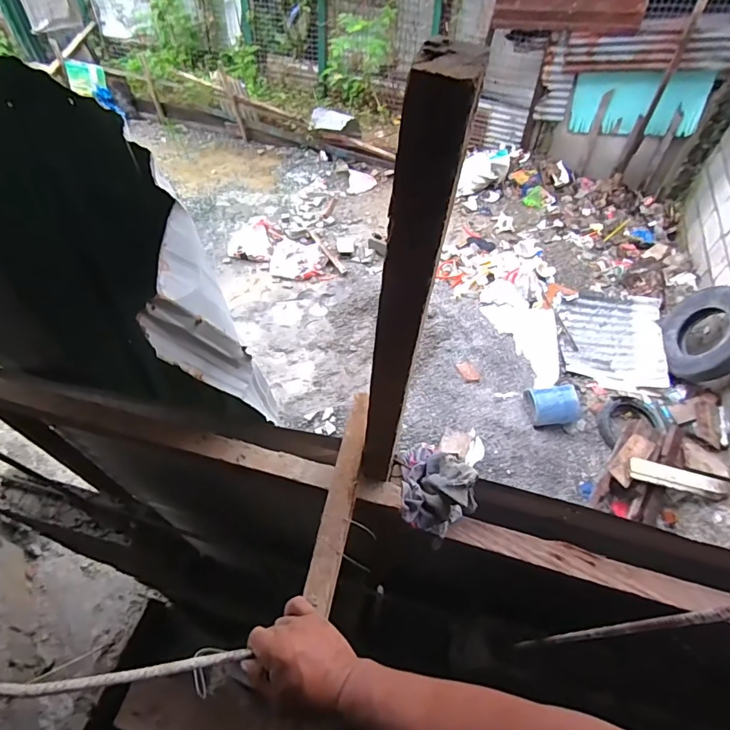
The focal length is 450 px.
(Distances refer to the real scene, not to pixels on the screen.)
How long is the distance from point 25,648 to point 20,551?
0.411m

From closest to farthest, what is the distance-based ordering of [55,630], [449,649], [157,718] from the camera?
[157,718], [449,649], [55,630]

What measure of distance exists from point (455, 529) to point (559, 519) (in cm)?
21.7

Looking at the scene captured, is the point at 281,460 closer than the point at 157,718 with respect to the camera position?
Yes

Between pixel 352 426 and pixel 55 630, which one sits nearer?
pixel 352 426

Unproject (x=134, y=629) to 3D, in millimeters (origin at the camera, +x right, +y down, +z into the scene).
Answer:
(-943, 1084, 1847)

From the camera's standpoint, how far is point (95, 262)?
90.9 centimetres

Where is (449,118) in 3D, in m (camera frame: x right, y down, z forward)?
(0.050, -0.147, 0.269)

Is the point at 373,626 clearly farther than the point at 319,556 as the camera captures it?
Yes

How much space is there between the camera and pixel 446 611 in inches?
50.21

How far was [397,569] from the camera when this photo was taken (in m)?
1.333

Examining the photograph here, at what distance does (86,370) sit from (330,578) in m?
0.693

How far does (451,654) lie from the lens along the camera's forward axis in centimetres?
124.7

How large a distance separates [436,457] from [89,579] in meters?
2.090

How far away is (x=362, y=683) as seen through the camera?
443mm

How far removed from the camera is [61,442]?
1219 mm

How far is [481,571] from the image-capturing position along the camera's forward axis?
1317 millimetres

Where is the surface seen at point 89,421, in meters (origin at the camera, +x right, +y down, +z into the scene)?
(-0.467, 0.096, 0.764)

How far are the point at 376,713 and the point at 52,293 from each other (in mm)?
912

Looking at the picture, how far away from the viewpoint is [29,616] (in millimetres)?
1932

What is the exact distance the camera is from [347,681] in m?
0.452

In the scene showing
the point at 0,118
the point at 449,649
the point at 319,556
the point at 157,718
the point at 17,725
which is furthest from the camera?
the point at 17,725

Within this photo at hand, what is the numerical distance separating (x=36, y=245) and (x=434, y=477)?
0.839m
